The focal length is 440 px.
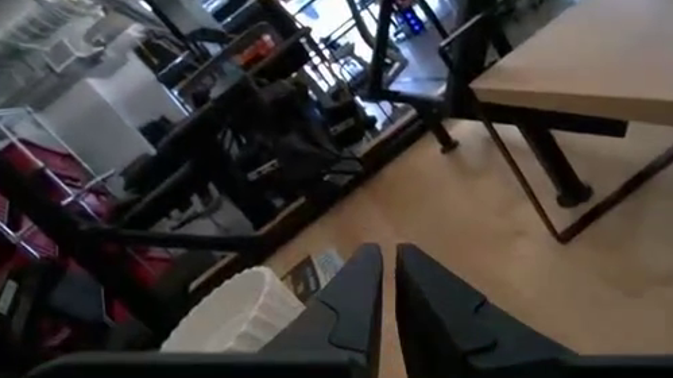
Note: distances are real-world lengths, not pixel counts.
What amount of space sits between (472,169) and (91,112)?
4.721 meters

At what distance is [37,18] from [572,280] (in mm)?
5248

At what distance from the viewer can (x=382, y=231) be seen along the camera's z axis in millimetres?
560

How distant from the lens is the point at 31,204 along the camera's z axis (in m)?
0.666

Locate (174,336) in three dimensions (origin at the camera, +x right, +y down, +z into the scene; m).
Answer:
(-0.134, 0.122, 0.362)

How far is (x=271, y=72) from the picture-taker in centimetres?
103.7

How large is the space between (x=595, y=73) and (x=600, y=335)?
160 millimetres

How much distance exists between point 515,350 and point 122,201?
122.6cm

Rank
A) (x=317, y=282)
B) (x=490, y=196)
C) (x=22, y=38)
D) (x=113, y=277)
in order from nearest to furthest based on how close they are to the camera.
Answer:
1. (x=490, y=196)
2. (x=317, y=282)
3. (x=113, y=277)
4. (x=22, y=38)

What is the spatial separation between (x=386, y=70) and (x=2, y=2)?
5.021 meters

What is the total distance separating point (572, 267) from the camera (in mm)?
313

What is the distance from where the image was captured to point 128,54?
4.454 meters

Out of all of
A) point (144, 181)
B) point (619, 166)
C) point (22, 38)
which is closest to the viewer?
point (619, 166)

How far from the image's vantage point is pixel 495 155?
1.731 feet

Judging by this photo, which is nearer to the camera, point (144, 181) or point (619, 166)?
point (619, 166)

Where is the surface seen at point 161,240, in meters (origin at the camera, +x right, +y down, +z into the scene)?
(-0.289, 0.086, 0.722)

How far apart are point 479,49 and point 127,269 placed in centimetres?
66.2

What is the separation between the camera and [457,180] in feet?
1.769

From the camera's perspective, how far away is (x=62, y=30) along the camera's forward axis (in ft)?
14.080

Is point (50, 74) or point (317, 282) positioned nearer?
point (317, 282)

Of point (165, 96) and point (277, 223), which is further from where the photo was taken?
point (165, 96)

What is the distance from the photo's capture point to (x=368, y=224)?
0.603 meters

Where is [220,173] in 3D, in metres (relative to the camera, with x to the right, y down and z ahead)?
(-0.282, -0.038, 1.067)
